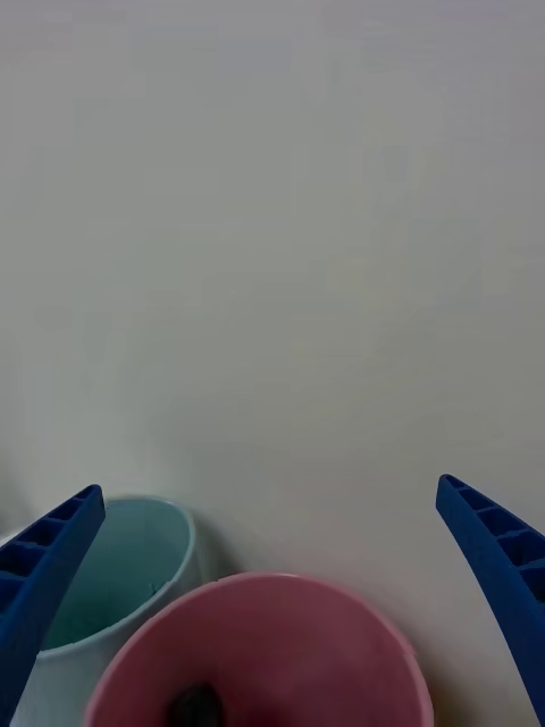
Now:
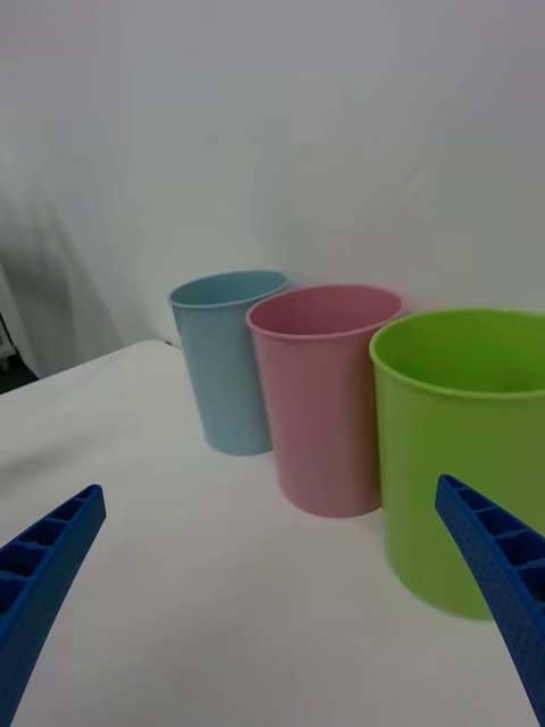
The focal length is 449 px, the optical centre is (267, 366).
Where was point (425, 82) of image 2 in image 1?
[430, 258]
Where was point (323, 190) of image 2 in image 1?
[243, 402]
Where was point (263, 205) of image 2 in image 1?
[154, 400]
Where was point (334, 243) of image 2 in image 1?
[269, 486]
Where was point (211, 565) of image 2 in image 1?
out of view
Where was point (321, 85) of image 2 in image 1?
[227, 240]
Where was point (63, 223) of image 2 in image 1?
out of view
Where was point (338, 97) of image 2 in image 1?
[258, 262]
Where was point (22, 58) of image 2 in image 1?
out of view
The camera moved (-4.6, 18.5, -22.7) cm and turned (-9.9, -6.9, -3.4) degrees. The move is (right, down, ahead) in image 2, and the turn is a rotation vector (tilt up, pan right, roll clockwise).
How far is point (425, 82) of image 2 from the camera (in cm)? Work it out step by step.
In image 1: (430, 258)
Lens distortion: too large to triangulate
Estimated depth ≈ 40.2 cm
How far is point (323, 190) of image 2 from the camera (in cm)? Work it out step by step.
In image 1: (243, 402)
Lens distortion: small
With the camera's turn undone = (243, 402) rotated by (9.9, 6.9, 3.4) degrees = (297, 324)
Parallax in y = 324 - 190 = 134 px
Pixels from centre = 324 - 366 = -42 px
Depth = (focal length × move down - pixels from centre × move ahead) / parallax = (449 × 18.5 - (-42) × (-22.7)) / 134 = (8306.5 - 953.4) / 134 = 7353.1 / 134 = 54.9 cm
